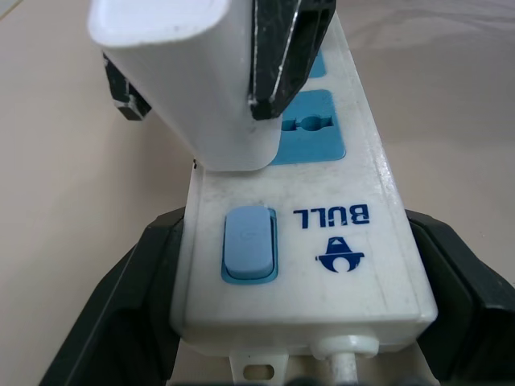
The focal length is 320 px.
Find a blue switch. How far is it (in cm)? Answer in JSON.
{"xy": [249, 263], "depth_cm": 7.2}
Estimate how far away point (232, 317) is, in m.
0.07
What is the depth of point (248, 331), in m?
0.07
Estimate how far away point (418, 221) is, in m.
0.08
